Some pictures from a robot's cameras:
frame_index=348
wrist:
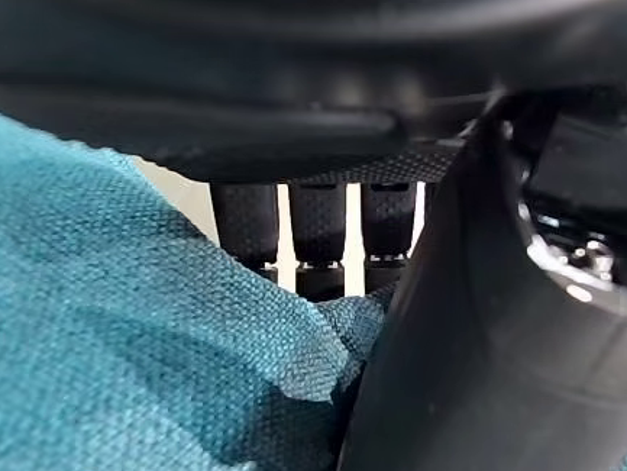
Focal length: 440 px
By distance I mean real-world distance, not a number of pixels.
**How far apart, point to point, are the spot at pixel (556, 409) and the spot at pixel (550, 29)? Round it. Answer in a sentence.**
From the spot at pixel (556, 409) to the spot at pixel (550, 29) it is 5 centimetres.

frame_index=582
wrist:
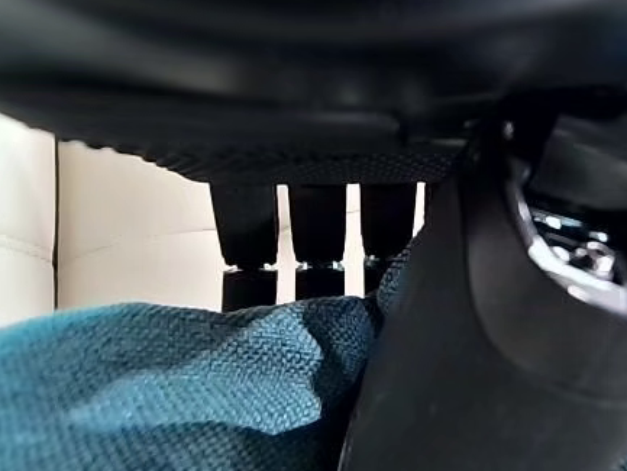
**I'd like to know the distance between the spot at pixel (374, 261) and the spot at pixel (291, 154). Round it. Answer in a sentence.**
Between the spot at pixel (374, 261) and the spot at pixel (291, 154), the distance is 6 centimetres.

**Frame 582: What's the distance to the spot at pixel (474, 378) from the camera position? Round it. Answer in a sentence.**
The estimated depth of the spot at pixel (474, 378) from the camera is 6 centimetres.

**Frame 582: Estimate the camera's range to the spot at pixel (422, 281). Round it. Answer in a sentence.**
Measured from the camera, the spot at pixel (422, 281) is 7 centimetres away.

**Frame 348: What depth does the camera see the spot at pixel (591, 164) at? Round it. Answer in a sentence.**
The z-distance from the camera to the spot at pixel (591, 164) is 6 centimetres.

